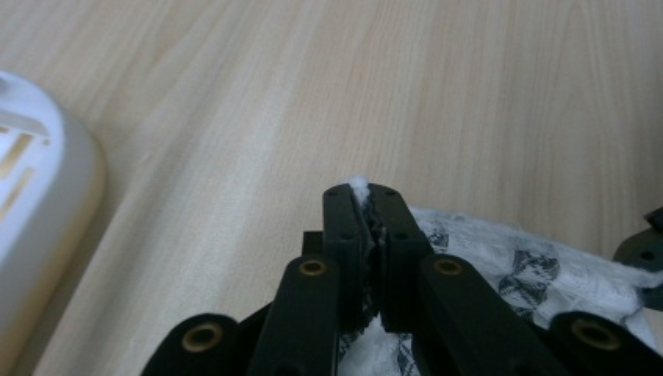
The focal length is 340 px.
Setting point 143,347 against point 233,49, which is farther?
point 233,49

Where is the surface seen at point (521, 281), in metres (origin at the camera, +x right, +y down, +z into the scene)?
(0.055, 0.027, 0.098)

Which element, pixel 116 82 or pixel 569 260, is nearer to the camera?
pixel 569 260

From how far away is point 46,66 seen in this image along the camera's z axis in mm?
141

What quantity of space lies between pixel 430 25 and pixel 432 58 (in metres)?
0.02

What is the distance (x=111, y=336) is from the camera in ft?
0.36

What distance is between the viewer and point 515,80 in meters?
0.16

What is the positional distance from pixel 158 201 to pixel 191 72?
0.191 ft

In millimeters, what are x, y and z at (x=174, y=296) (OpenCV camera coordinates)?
(-53, 37, 114)

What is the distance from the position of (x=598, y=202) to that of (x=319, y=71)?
13.0cm

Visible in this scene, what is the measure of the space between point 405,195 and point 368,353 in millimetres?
62

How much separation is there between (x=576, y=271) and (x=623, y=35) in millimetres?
155

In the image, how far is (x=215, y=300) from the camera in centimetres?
11.5

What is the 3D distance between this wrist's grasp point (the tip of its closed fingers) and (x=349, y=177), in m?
0.02

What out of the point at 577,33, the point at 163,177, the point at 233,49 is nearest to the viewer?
the point at 163,177

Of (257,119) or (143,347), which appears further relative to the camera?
(257,119)

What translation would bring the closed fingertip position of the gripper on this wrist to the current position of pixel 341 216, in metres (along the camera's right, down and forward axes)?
(-0.007, 0.000, -0.030)

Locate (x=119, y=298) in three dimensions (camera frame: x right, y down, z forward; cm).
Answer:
(-7.1, 3.7, 11.3)

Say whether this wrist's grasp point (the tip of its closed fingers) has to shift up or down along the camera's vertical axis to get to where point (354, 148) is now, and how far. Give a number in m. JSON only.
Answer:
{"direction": "up", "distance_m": 0.024}

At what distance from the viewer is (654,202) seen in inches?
5.60

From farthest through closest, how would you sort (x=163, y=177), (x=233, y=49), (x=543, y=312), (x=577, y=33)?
1. (x=577, y=33)
2. (x=233, y=49)
3. (x=163, y=177)
4. (x=543, y=312)

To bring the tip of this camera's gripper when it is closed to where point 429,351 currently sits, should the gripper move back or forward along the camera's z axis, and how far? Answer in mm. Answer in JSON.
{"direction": "back", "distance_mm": 46}

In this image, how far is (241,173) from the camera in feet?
0.43

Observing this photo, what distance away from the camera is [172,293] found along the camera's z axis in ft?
0.38

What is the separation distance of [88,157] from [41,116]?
1.7 centimetres

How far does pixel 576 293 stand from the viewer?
93 millimetres

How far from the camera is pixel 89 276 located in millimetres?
114
